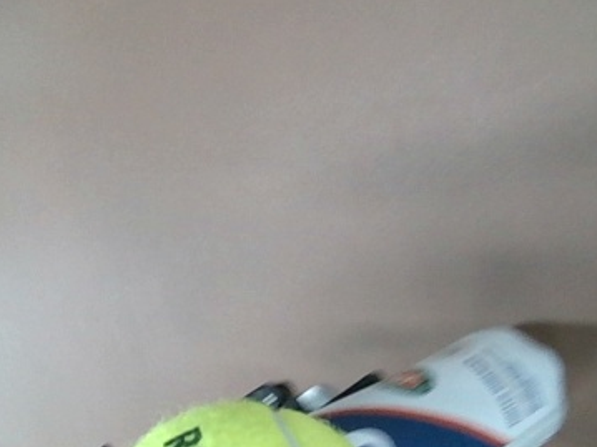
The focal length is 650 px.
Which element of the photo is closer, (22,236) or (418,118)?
(418,118)

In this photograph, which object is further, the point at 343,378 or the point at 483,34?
the point at 343,378

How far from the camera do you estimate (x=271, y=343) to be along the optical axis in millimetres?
543

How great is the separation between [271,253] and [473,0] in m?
0.24

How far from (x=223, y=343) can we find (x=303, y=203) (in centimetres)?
18.2

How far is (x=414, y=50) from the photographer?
0.39 metres

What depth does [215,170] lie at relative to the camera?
547 millimetres

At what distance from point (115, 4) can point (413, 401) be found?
478 mm

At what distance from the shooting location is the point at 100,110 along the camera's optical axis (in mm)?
658

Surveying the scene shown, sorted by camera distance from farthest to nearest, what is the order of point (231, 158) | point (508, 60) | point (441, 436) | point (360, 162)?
1. point (231, 158)
2. point (360, 162)
3. point (508, 60)
4. point (441, 436)

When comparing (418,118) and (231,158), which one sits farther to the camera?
(231,158)

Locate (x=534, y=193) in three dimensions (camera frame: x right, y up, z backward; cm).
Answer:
(13.0, 1.6, -35.7)

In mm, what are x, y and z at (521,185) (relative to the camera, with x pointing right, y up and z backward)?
(124, 21, -362)

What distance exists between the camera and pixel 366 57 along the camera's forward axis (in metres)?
0.42

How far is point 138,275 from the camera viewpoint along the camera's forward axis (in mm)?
677

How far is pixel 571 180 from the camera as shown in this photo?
342 mm

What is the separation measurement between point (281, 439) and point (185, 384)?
0.56m

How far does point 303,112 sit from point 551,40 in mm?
180

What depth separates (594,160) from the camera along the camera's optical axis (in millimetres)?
332

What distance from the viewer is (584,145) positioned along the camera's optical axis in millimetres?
334

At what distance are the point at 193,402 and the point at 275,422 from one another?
0.56m

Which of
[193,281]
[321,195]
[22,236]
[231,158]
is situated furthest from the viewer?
[22,236]

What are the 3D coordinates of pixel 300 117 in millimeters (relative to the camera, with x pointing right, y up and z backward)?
(1, 76, -467)
